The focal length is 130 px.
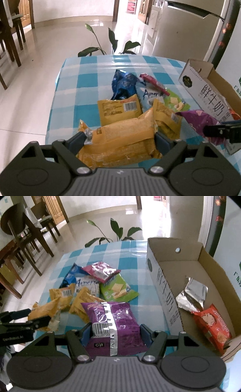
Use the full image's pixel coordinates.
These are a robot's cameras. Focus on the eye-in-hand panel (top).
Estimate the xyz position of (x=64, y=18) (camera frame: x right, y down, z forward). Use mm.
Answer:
(-1113, -1582, 1934)

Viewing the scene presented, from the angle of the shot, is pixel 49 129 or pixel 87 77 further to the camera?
pixel 87 77

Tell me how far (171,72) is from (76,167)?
1.379 feet

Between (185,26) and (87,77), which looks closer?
(87,77)

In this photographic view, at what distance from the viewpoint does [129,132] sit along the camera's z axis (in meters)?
0.144

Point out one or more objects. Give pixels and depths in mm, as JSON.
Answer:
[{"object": "orange-yellow snack bag", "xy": [123, 135], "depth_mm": 142}]

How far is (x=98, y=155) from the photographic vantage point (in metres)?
0.136

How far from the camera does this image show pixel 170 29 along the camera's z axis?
742 mm

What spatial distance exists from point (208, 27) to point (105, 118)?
0.591 metres

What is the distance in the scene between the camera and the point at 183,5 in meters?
0.541

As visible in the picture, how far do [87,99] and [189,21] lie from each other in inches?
26.43

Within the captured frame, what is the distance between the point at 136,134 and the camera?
14.1 cm

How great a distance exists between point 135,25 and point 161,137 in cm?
247.7

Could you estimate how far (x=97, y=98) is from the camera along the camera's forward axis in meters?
0.282

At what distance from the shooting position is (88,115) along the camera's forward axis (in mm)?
249

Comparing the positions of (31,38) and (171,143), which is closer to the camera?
(171,143)

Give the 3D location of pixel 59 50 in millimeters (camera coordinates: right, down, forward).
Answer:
(-602, -479, 1086)

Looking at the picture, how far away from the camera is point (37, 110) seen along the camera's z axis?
22.67 inches
